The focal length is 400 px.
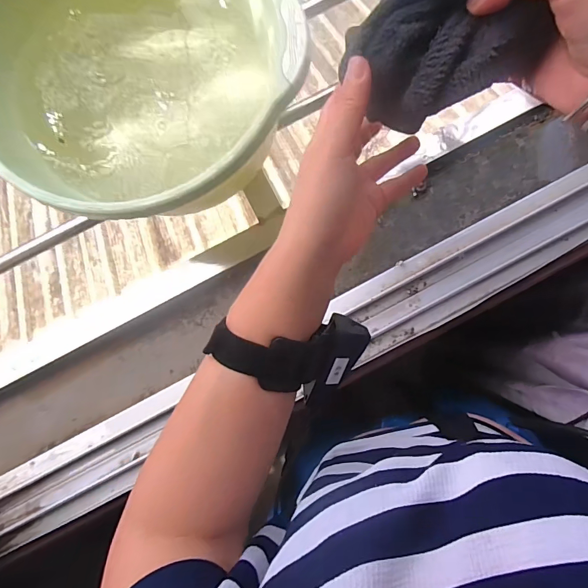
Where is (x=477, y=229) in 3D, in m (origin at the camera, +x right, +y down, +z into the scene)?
(0.195, -0.068, 0.389)

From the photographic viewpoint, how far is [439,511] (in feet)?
0.628

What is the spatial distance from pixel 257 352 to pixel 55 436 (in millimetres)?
359

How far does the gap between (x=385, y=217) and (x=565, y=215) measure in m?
0.190

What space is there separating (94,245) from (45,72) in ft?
5.017

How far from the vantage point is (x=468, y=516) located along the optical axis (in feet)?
0.611

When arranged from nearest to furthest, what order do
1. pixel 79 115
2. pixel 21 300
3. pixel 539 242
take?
pixel 539 242 < pixel 79 115 < pixel 21 300

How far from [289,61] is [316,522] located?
1.185 ft

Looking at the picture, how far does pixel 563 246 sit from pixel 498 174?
0.409 ft

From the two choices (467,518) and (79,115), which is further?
(79,115)

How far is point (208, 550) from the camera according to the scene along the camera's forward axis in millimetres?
257

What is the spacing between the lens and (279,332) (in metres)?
0.253

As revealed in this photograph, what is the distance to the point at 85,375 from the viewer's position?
0.499 meters

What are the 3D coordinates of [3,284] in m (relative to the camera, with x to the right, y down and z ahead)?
(-1.208, -0.040, 1.920)

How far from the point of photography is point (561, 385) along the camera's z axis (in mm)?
476

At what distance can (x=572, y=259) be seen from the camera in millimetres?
349

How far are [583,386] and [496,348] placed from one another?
0.249 meters

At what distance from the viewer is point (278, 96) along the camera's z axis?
0.360 metres

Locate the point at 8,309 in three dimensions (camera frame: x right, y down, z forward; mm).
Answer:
(-1176, 70, 1895)

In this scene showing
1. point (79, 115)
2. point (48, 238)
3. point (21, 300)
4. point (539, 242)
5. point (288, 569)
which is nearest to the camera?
point (288, 569)

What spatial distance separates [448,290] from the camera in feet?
1.295

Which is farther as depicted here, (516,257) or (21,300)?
(21,300)

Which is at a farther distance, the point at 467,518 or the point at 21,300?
the point at 21,300
